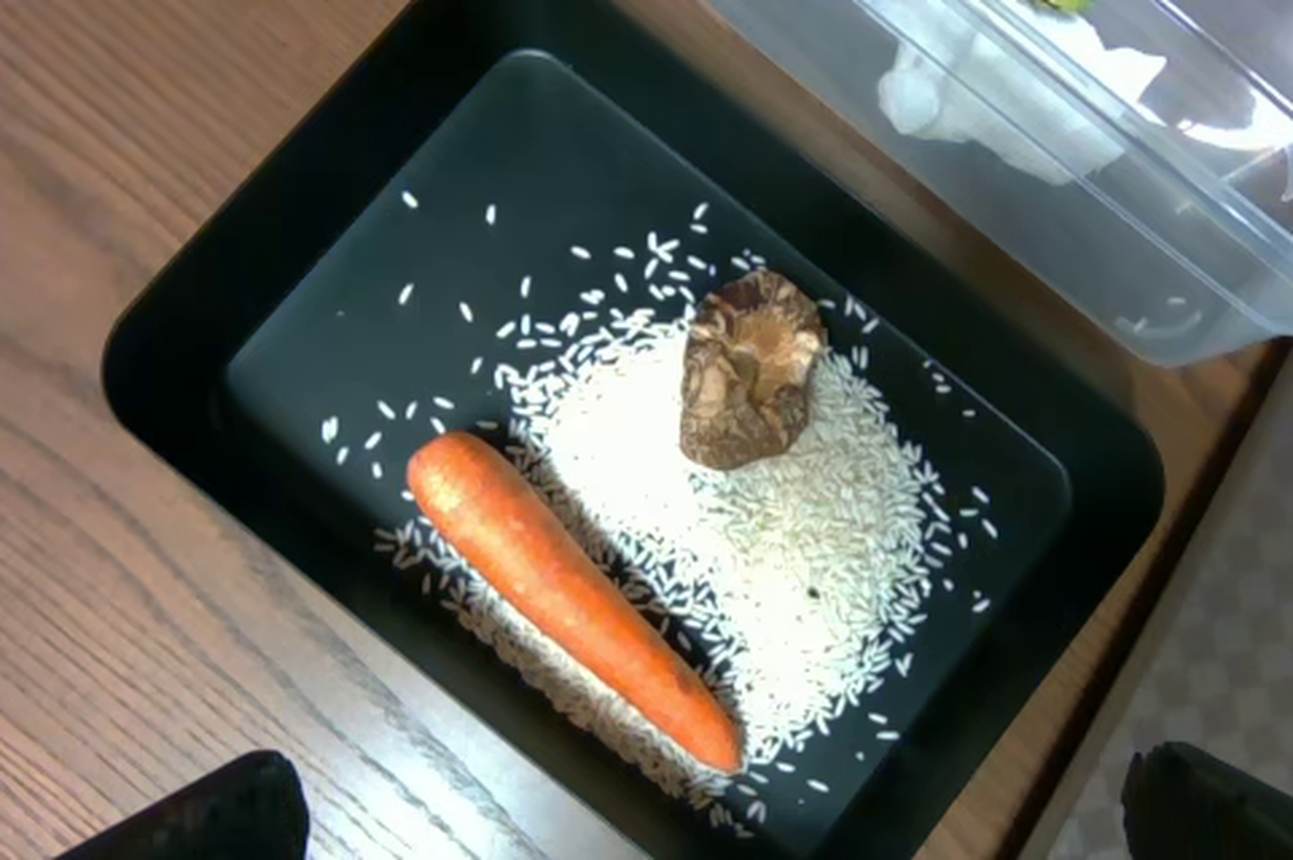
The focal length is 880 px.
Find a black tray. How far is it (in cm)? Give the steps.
Location: (267, 339)
Opposite edges: (283, 149), (1001, 727)
Size in the image = √((1001 − 283)² + (727 − 149)²) = 922 px
Physical size ≈ 27.2 cm
Distance = focal length × physical size / size in the image = 880 × 27.2 / 922 = 26.0 cm
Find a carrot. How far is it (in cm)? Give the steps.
Location: (482, 506)
Opposite edges: (429, 445), (710, 767)
Size in the image = √((710 − 429)² + (767 − 445)²) = 427 px
Physical size ≈ 12.9 cm
Distance = focal length × physical size / size in the image = 880 × 12.9 / 427 = 26.6 cm
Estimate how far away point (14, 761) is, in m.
0.270
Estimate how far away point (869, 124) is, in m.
0.298
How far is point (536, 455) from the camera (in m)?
0.285
